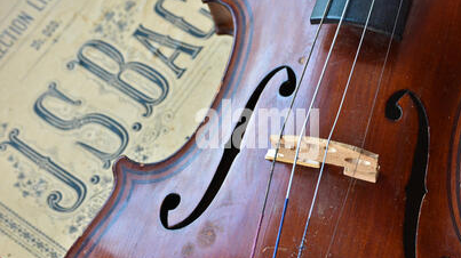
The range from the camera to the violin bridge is 29 centimeters.
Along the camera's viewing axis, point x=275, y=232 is 29 centimeters out.
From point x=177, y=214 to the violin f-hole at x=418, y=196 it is 9 centimeters.
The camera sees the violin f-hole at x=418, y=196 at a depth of 30 centimeters.
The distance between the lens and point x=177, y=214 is 31 centimeters.
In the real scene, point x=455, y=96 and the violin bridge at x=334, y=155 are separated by 6 centimeters, point to point.
